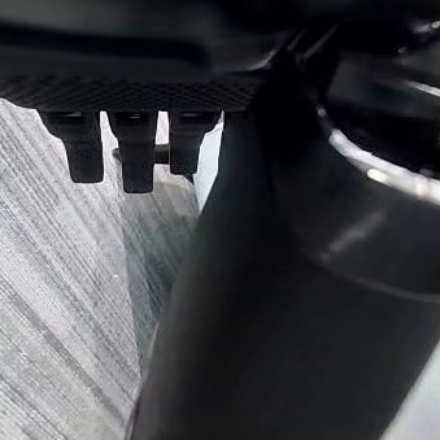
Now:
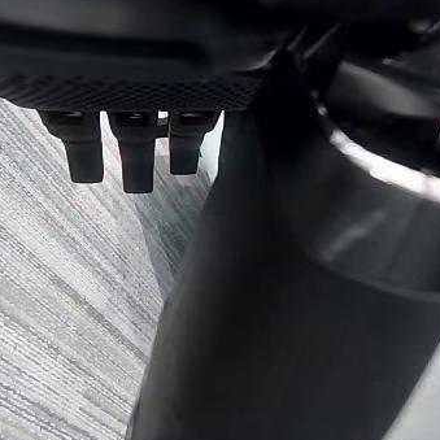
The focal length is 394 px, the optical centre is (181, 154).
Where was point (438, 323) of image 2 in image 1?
on the gripper
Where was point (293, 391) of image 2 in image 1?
on the gripper
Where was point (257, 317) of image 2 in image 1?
on the gripper
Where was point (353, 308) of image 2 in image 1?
on the gripper
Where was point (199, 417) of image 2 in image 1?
on the gripper
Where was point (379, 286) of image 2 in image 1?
on the gripper
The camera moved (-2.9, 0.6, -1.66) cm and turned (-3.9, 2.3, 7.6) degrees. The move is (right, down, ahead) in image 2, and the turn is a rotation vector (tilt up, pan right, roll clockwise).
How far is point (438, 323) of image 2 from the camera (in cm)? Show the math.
Match in image 1: it moves with the camera, so can't triangulate
Estimated depth ≈ 5.8 cm
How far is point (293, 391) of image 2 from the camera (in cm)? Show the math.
Match in image 1: it moves with the camera, so can't triangulate
Estimated depth ≈ 6.1 cm
